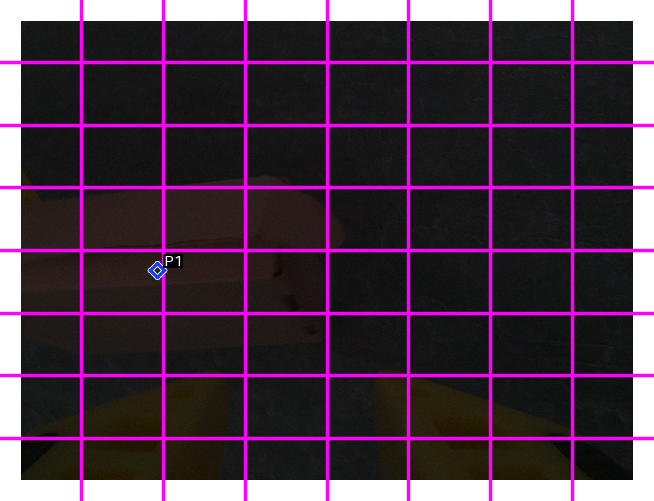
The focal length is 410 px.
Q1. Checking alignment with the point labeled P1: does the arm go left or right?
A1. Left

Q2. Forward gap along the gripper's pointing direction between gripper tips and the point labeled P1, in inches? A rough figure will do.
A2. 2 inches

